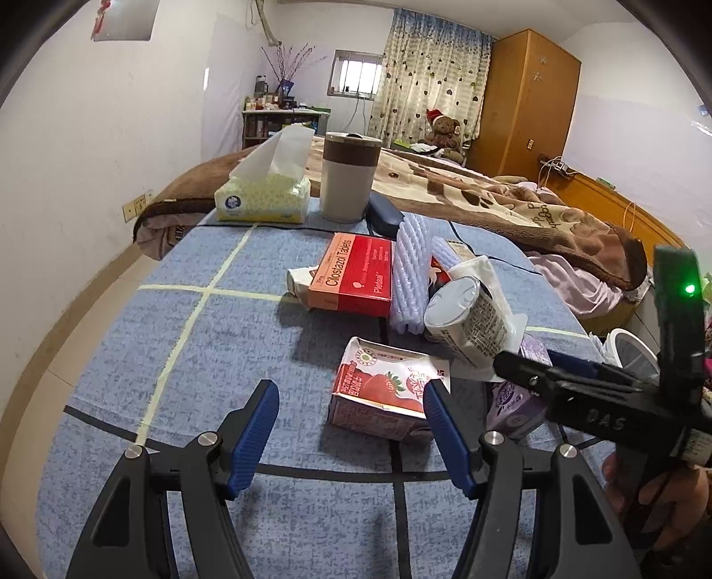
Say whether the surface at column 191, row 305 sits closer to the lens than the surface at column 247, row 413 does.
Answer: no
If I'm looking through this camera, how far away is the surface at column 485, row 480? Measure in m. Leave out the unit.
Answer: 0.062
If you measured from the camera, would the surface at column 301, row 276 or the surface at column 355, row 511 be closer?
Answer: surface at column 355, row 511
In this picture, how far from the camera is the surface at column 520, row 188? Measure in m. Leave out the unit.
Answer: 1.003
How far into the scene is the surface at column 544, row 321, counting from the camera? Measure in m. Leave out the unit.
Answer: 0.291
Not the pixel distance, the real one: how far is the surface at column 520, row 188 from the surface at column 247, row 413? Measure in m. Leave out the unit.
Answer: 1.370
